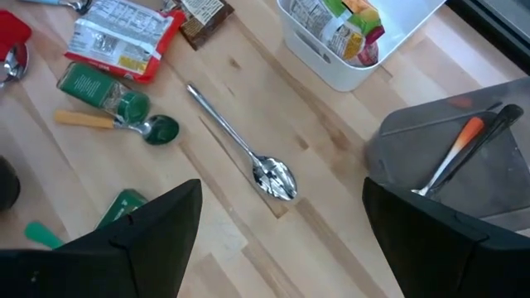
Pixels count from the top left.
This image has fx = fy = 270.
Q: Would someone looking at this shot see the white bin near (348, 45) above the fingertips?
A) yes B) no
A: A) yes
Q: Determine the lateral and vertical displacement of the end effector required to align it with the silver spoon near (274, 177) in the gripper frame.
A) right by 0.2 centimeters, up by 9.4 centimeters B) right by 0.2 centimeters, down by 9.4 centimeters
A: B) right by 0.2 centimeters, down by 9.4 centimeters
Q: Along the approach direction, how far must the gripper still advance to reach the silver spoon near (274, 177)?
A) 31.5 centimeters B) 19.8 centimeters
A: B) 19.8 centimeters
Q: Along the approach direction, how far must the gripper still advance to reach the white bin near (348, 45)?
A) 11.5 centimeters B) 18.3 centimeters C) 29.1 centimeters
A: B) 18.3 centimeters
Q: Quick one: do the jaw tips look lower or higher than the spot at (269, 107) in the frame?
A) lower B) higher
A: A) lower
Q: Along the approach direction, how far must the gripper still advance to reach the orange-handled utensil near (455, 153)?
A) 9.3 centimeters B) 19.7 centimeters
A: B) 19.7 centimeters
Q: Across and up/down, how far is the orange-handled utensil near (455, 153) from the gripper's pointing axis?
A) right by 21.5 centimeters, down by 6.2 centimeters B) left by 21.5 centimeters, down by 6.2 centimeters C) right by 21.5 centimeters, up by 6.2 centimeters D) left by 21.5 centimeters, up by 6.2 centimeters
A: A) right by 21.5 centimeters, down by 6.2 centimeters
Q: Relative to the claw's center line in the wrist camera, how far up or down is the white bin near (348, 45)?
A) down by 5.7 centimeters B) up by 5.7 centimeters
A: B) up by 5.7 centimeters
